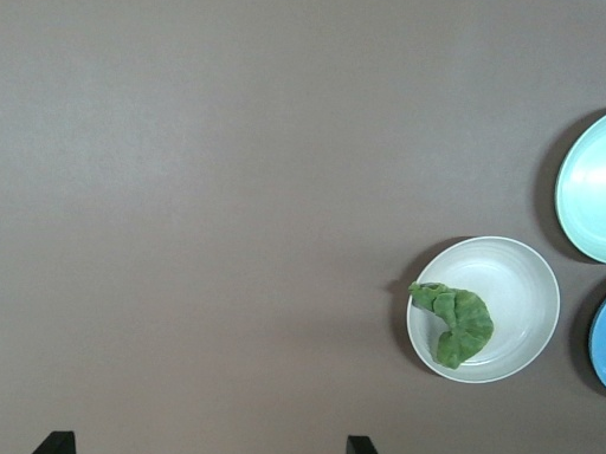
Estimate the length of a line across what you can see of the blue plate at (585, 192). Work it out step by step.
Real span: about 14.9 cm
Opposite edges: (585, 131), (585, 253)
Span in pixels = 253 - 131 = 122 px
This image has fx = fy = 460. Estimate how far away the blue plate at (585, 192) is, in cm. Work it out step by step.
Depth = focal length * real span / span in pixels = 460 * 14.9 / 122 = 56.2 cm
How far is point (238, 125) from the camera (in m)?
0.578
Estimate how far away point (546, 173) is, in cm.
58.1
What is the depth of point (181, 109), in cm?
57.5
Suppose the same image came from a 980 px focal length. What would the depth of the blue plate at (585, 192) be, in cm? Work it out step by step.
Depth = focal length * real span / span in pixels = 980 * 14.9 / 122 = 119.7 cm
